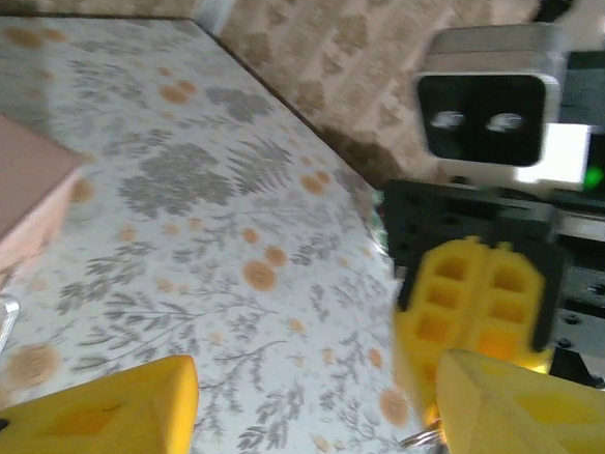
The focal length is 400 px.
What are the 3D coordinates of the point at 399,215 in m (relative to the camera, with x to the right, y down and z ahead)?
(0.044, -0.005, 0.182)

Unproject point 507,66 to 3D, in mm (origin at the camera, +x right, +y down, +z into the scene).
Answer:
(58, -45, 112)

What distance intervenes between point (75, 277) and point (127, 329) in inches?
2.46

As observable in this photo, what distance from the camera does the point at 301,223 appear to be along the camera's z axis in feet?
1.80

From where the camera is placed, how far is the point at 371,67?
0.70 m

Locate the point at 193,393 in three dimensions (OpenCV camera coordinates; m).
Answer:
(-0.025, 0.038, 0.093)

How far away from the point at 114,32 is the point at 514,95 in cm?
64.5

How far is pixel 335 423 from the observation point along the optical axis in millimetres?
379

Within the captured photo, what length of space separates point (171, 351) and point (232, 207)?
201mm

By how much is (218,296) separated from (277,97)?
521mm

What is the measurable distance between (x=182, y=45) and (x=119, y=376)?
2.344 feet

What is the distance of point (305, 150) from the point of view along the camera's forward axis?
2.219 feet

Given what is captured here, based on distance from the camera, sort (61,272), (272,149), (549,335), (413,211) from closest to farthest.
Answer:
(549,335)
(413,211)
(61,272)
(272,149)

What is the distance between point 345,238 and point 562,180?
42.4cm

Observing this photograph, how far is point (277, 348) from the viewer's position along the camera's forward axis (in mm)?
399

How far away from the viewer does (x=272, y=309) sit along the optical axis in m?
0.43

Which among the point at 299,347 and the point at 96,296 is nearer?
the point at 96,296

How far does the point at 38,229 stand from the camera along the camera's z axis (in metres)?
0.29

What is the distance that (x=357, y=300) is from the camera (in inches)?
20.02

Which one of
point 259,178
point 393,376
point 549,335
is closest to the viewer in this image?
point 549,335

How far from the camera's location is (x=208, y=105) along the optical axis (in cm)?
61.0
